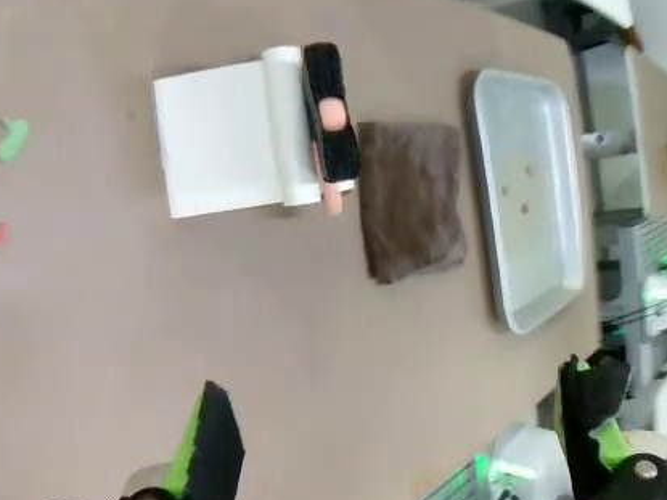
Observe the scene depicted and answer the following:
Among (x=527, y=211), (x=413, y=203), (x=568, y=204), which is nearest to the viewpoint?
(x=413, y=203)

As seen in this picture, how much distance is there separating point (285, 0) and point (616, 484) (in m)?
0.506

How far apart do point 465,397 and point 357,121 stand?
363 mm

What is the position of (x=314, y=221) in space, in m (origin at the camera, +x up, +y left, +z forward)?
(0.026, 0.018, 0.523)

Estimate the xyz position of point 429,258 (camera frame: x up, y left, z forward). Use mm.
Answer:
(-9, -104, 622)

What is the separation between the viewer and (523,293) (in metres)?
0.815

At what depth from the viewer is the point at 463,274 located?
0.700 metres

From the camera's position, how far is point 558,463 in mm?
943

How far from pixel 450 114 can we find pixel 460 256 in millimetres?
178

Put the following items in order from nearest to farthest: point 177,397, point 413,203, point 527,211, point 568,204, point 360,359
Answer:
1. point 177,397
2. point 360,359
3. point 413,203
4. point 527,211
5. point 568,204

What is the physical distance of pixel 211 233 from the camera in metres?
0.443

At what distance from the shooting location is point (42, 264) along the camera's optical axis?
1.134 ft

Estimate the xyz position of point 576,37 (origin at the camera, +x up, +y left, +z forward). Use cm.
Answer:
(150.8, -168.6, 365.3)

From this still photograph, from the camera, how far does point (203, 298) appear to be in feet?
1.429

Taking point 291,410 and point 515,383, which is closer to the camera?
point 291,410

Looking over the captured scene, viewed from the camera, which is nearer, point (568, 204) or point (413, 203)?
point (413, 203)

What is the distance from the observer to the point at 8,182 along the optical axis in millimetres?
330

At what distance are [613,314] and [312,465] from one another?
72.04 inches

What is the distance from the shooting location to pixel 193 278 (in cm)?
43.1

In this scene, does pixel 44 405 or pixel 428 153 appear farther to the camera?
pixel 428 153

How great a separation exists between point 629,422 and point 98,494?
89.89 inches

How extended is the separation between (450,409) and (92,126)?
50.7cm

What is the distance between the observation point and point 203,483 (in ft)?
0.366
